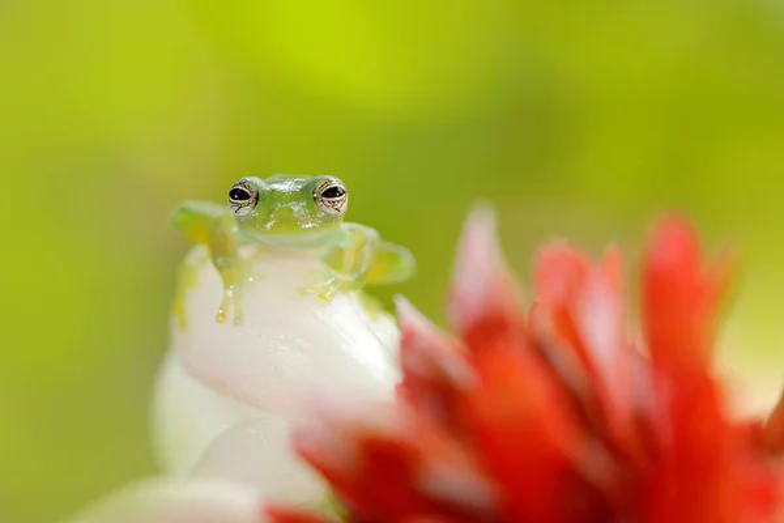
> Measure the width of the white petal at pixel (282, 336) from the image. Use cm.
1.6 centimetres
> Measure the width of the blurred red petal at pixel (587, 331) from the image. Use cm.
0.5 centimetres
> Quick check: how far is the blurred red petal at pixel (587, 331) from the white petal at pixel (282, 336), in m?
0.029 metres
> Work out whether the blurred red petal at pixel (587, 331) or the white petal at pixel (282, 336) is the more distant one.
the white petal
